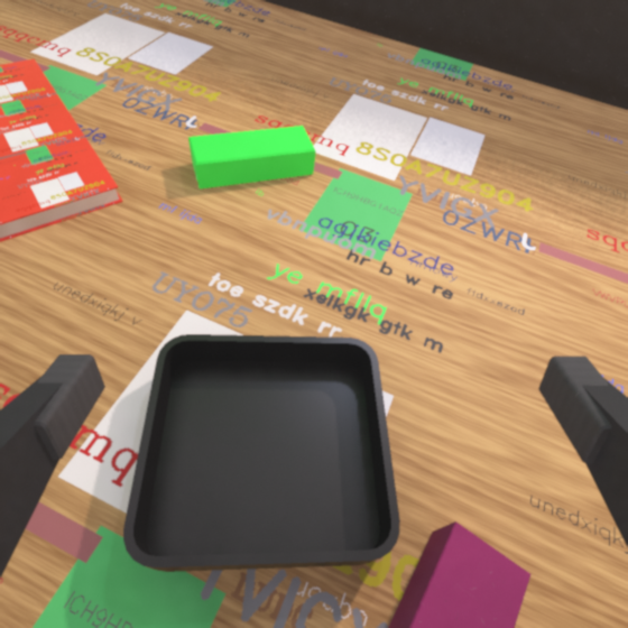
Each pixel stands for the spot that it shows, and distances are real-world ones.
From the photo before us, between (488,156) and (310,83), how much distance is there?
168 millimetres

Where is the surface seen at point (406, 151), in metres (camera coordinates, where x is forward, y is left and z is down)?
(0.334, -0.073, -0.128)

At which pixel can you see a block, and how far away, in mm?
(461, 584), 146 mm

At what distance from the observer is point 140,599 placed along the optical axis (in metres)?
0.157

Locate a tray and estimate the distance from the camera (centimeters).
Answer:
(262,456), 18.8 centimeters

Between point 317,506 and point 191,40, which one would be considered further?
point 191,40

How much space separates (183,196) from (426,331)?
179mm

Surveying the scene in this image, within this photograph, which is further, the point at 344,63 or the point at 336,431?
the point at 344,63

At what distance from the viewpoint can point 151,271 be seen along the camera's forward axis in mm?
243

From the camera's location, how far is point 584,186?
0.331 m

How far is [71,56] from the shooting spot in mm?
365

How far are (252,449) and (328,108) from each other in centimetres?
29.2

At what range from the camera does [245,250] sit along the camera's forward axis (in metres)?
0.259

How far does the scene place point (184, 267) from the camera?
24.7cm

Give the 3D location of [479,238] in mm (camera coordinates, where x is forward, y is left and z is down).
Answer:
(286, -112, -51)

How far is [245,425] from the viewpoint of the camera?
19.5cm

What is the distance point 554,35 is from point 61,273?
0.523 metres

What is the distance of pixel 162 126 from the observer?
322mm
